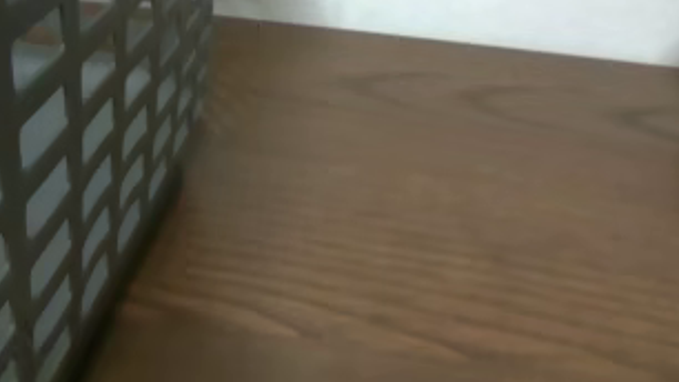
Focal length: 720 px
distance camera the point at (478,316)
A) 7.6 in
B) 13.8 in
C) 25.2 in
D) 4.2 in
B) 13.8 in
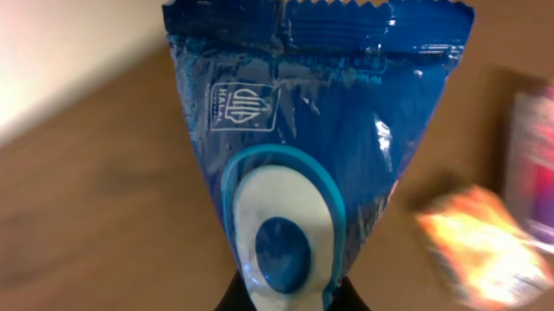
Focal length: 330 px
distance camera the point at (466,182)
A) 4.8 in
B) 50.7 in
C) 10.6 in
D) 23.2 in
C) 10.6 in
